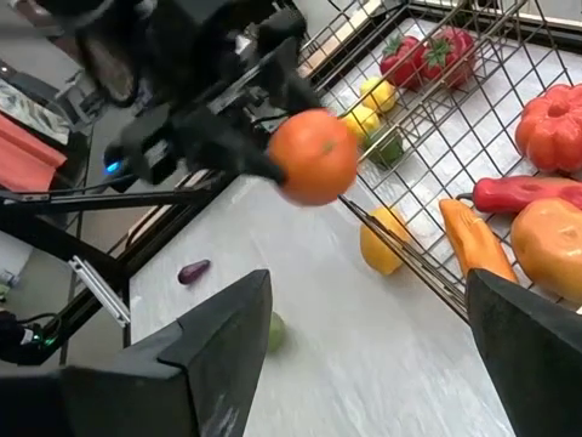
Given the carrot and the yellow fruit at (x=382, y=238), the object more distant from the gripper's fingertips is the carrot.
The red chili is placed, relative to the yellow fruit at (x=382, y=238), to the right in this shot.
